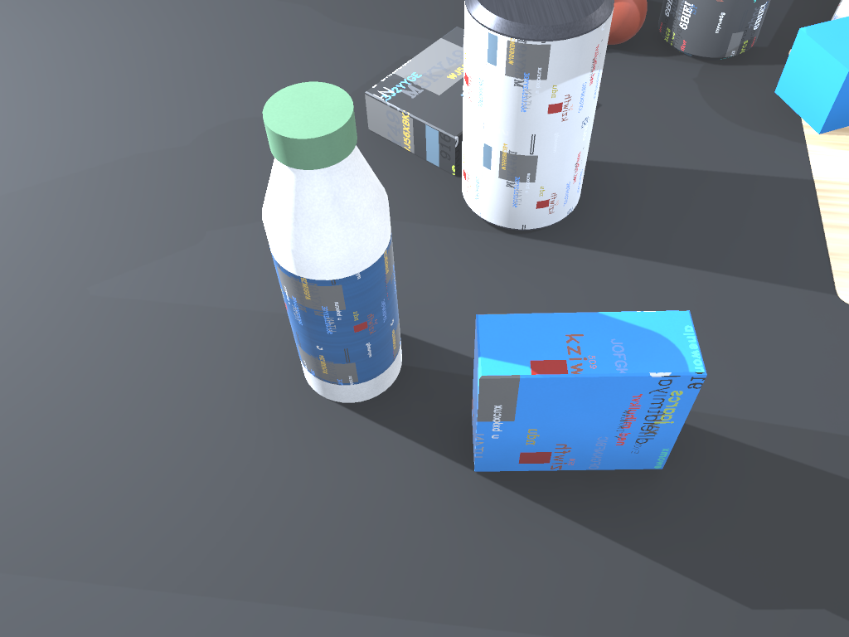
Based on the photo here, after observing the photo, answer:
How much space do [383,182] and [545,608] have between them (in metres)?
0.25

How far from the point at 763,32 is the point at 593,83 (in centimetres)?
24.5

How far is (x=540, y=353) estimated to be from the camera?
28.0 cm

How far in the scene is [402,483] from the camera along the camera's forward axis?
33.1 centimetres

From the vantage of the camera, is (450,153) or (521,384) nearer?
(521,384)

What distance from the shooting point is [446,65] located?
1.528 feet

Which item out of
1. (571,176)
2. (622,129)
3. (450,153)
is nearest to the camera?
(571,176)

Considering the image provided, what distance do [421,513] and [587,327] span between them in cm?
10.6

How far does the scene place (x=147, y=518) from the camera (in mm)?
324

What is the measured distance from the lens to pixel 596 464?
0.33 metres

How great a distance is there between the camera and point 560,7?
1.086 feet

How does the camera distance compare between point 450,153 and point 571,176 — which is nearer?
point 571,176

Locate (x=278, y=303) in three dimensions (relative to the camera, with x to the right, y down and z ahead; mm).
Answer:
(-74, -8, 394)

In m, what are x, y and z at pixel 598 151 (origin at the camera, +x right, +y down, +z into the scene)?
(0.103, -0.099, 0.457)

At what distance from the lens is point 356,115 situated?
1.588ft

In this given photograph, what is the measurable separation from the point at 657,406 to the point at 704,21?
0.30 m

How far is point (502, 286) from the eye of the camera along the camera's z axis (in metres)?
0.40
